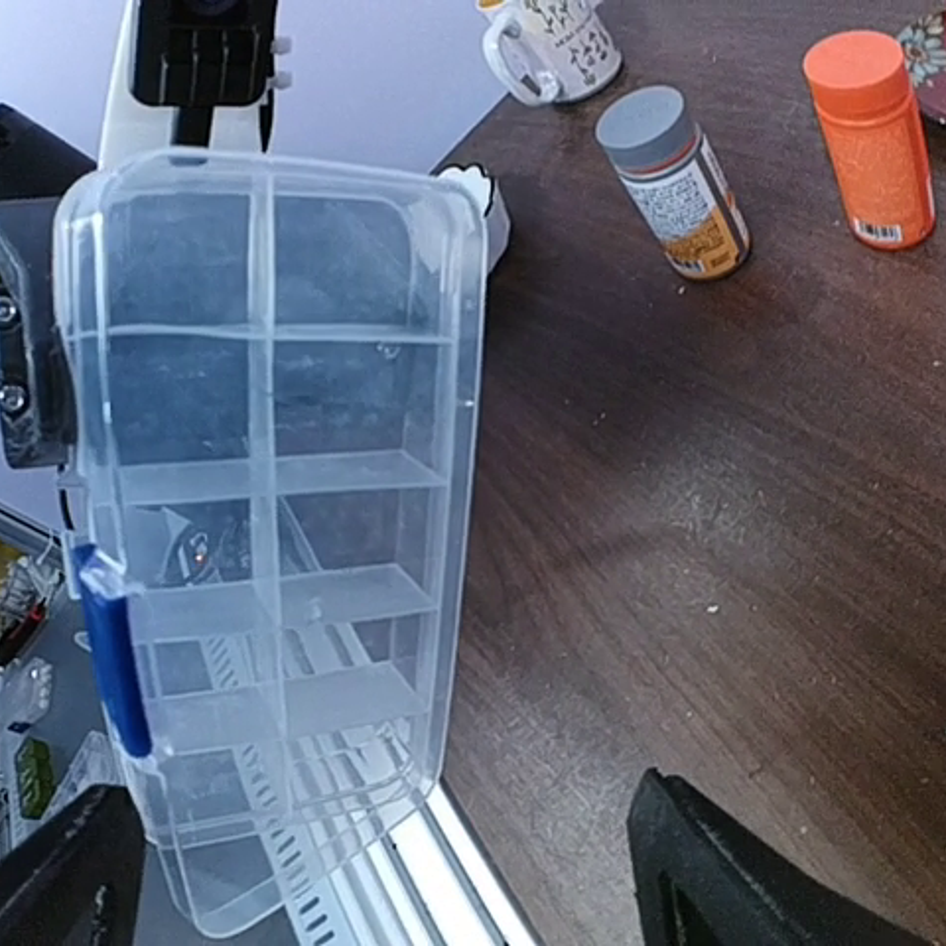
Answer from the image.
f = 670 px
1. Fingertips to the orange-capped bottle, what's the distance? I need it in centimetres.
about 32.9cm
